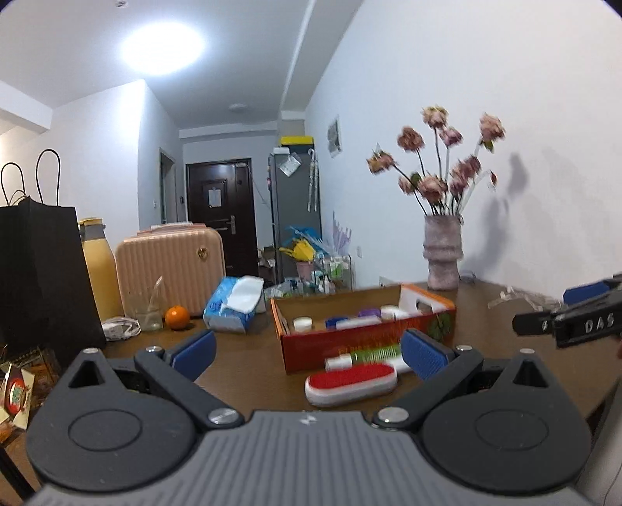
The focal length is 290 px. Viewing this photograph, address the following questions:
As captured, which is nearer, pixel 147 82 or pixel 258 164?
pixel 147 82

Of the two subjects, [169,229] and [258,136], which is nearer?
[169,229]

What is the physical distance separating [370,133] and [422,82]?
710 mm

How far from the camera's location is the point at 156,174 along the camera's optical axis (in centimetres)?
320.0

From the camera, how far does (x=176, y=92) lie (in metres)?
2.93

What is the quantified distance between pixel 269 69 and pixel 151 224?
2.23 metres

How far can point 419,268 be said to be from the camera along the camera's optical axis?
1413 mm

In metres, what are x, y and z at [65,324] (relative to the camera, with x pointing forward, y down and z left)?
(0.355, 0.111, 0.418)

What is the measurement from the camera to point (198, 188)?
4.73m

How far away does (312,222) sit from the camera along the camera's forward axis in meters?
3.42

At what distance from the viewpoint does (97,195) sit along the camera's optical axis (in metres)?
2.42

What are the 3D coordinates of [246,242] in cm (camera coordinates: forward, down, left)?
(500.6, -30.3, 110.7)

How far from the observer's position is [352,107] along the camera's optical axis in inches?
80.87

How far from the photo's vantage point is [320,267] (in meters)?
2.54

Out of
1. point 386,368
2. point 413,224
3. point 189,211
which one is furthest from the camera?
point 189,211

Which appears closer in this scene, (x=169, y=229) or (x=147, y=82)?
(x=169, y=229)

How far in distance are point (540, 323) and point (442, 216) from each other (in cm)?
72.9

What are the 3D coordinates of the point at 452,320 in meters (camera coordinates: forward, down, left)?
(0.496, 0.115, -0.271)

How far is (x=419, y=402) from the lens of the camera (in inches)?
2.52

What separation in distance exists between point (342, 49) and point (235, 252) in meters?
3.76

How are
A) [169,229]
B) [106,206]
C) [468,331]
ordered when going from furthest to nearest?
[106,206], [169,229], [468,331]

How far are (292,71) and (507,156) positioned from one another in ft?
8.62

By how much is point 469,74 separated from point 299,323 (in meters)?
1.05
